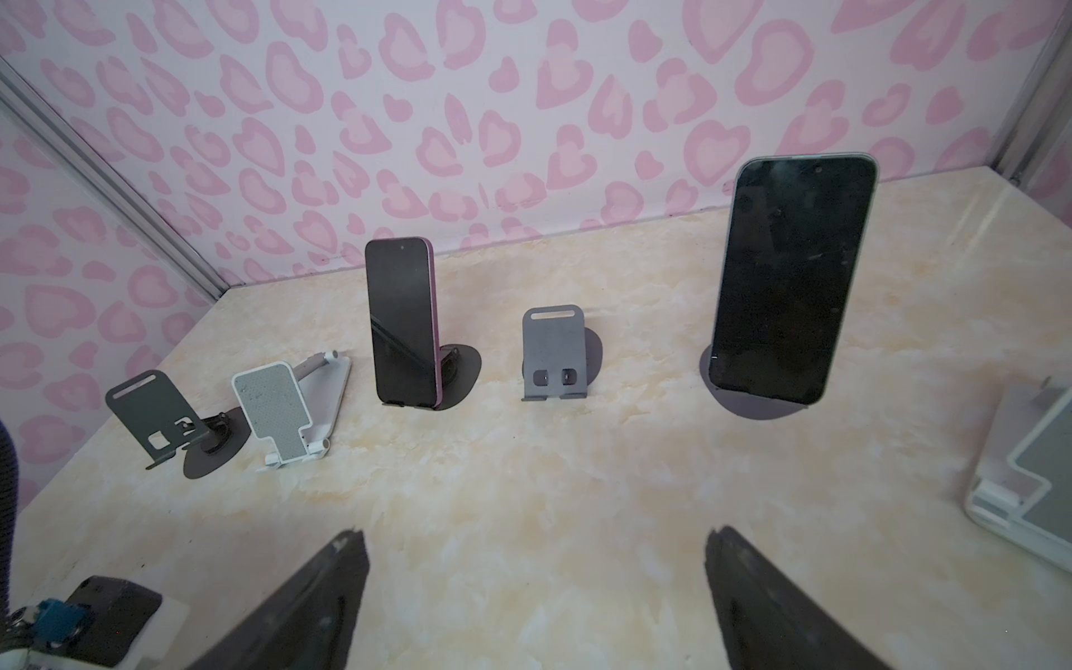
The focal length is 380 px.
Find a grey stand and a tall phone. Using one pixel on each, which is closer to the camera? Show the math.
Grey stand: pixel (563, 347), depth ≈ 34.4 cm
Tall phone: pixel (802, 199), depth ≈ 22.4 cm
Depths: 22.4 < 34.4
Answer: tall phone
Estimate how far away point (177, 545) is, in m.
0.362
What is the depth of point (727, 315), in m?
0.260
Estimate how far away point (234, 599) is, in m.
0.312
